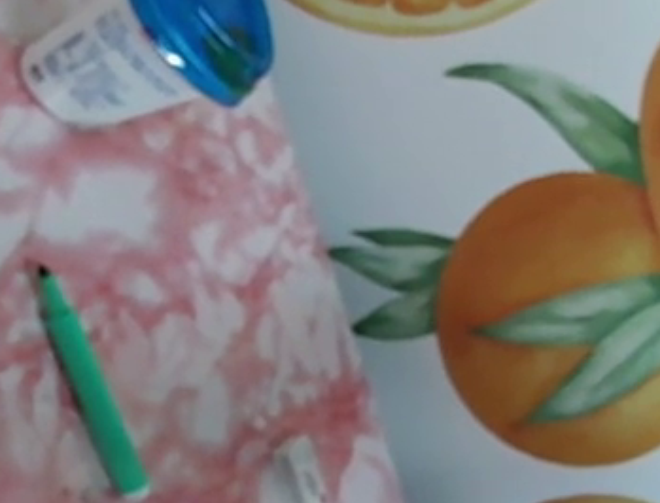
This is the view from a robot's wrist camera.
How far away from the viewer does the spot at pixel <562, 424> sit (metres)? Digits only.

0.692

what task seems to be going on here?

it's not clear, since there are just some items lying on a patterned surface and nothing is being handled.

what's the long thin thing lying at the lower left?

a green marker

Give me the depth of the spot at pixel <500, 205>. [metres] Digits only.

0.680

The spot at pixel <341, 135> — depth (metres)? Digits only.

0.717

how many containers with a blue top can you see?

there is one.

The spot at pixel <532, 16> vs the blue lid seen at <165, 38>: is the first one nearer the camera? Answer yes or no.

No

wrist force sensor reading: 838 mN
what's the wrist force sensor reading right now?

838 mN

